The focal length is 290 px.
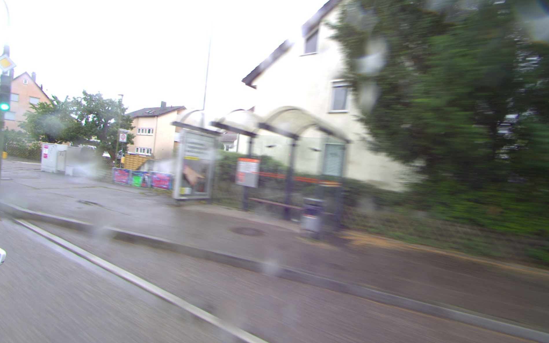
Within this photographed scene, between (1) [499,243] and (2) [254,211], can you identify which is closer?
(1) [499,243]

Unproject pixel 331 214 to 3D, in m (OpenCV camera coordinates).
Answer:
(1.52, 1.12, 7.60)

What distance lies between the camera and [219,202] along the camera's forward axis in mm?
9878

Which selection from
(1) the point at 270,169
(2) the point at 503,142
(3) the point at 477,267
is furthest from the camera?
(1) the point at 270,169

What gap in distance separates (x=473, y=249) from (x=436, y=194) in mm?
1311

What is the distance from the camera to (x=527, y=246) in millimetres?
5721

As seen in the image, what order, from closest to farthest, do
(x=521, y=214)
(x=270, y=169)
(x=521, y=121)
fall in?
(x=521, y=121)
(x=521, y=214)
(x=270, y=169)

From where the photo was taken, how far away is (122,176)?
43.0 ft

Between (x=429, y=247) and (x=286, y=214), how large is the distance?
3.56m

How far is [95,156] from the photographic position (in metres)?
30.0

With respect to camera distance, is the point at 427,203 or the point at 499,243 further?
the point at 427,203

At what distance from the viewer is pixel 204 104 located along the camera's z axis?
9.84 m

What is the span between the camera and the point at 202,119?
937cm

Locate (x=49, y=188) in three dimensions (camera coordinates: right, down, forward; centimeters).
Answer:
(-779, 57, 992)

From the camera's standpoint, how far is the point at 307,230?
19.1 feet

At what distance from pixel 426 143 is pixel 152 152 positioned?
40133 millimetres

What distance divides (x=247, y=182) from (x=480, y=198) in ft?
19.2

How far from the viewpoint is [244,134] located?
27.5 ft

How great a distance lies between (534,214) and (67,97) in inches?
1657

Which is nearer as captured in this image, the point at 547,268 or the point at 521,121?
the point at 521,121

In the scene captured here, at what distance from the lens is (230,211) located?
865 cm

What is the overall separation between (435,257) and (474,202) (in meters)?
1.73

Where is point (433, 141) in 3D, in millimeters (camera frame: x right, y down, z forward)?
(3681, -672, 6655)
